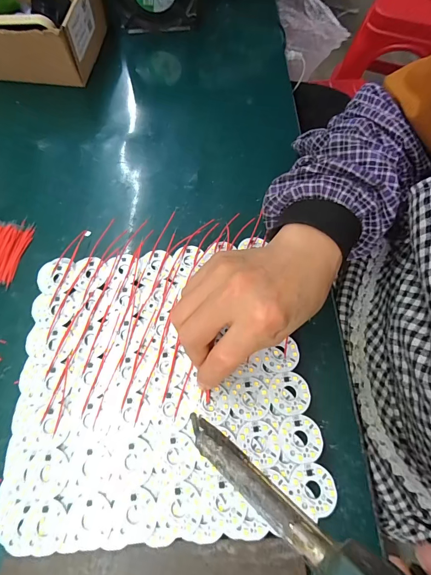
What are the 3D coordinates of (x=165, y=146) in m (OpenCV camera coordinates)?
(-0.063, -0.175, 0.390)

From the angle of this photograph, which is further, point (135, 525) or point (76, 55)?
point (76, 55)

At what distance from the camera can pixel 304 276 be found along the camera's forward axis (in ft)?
0.794

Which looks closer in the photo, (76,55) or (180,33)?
(76,55)

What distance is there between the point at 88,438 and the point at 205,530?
0.102m

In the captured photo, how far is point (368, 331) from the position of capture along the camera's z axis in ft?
1.138

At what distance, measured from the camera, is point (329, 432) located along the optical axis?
0.291 meters

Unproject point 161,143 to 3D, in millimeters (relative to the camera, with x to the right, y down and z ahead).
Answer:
(-68, -179, 392)

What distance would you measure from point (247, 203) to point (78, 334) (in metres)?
0.217

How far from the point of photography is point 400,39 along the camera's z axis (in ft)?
3.087

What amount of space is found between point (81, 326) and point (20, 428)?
8.8 cm

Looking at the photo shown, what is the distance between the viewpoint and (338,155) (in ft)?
0.972

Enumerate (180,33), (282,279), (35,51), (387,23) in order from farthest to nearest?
(387,23)
(180,33)
(35,51)
(282,279)

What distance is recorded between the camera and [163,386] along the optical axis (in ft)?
0.903

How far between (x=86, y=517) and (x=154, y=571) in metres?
0.056

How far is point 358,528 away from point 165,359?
179mm

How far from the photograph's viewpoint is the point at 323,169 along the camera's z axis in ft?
0.923

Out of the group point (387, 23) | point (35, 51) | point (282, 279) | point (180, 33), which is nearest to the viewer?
point (282, 279)

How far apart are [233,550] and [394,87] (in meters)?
0.399

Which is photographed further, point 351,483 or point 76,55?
point 76,55

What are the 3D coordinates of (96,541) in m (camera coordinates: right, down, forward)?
(-0.082, 0.168, 0.241)

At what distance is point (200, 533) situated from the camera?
247 mm

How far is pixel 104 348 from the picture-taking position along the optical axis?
0.285m
